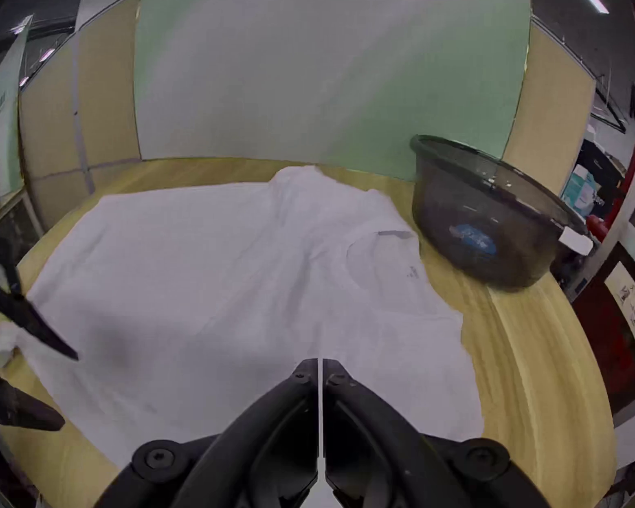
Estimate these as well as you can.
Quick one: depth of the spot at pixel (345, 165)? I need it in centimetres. 59.9 centimetres
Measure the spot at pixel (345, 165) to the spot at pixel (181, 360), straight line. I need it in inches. 22.7 inches
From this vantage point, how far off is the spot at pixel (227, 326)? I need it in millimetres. 215 millimetres
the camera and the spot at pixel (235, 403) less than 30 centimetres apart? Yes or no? Yes
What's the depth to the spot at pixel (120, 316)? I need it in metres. 0.200 metres
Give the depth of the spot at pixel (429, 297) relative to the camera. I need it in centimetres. 27.1 centimetres
